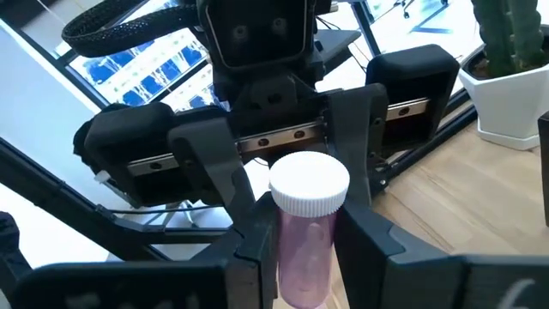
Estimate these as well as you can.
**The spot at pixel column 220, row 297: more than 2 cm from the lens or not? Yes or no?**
Yes

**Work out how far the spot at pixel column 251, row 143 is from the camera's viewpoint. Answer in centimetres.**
14.4

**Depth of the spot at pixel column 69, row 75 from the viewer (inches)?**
104.5

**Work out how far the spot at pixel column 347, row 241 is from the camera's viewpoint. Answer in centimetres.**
8.2

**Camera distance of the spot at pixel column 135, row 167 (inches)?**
5.8

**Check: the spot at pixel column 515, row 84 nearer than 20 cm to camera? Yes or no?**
No

